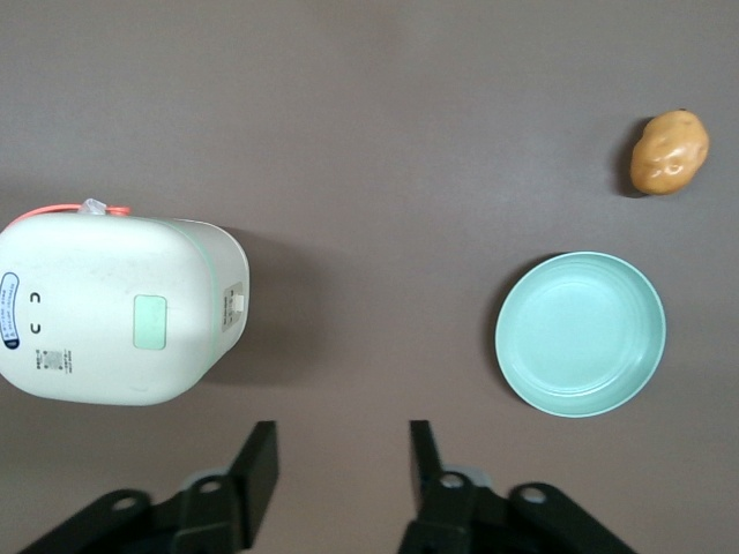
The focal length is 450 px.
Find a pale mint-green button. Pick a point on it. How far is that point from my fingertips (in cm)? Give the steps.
Where the fingertips would meet: pixel (346, 430), depth ≈ 15.5 cm
Pale mint-green button: pixel (150, 308), depth ≈ 35.7 cm
Ahead = object depth - fingertip depth = 35.7 - 15.5 = 20.2 cm
Right of the fingertips ≈ -17.1 cm
Down from the fingertips ≈ -2.8 cm
Total distance = sqrt(ahead^2 + right^2 + down^2) = sqrt(20.2^2 + (-17.1)^2 + (-2.8)^2) = 26.6 cm
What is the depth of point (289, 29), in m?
0.504
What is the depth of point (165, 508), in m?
0.103
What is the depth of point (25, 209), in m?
0.531
